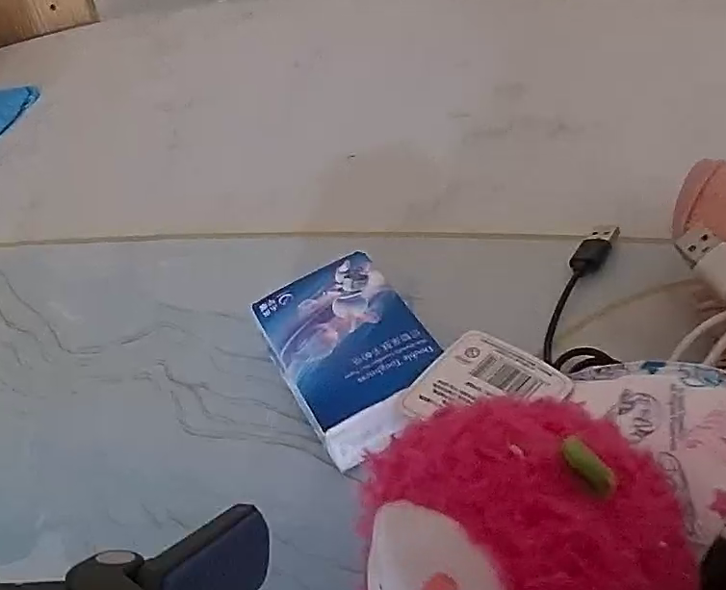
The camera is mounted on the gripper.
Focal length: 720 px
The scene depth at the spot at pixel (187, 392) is 31.3 centimetres.
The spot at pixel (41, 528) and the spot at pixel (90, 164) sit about 27.8 centimetres from each other.
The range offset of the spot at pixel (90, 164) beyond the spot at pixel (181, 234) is 8.2 centimetres.
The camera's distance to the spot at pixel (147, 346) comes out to 33.9 centimetres.
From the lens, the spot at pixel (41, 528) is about 27.8 centimetres away.
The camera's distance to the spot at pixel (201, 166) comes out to 44.0 centimetres.
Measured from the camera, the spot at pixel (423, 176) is 38.7 centimetres away.
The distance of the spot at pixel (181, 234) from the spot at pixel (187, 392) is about 11.4 centimetres.
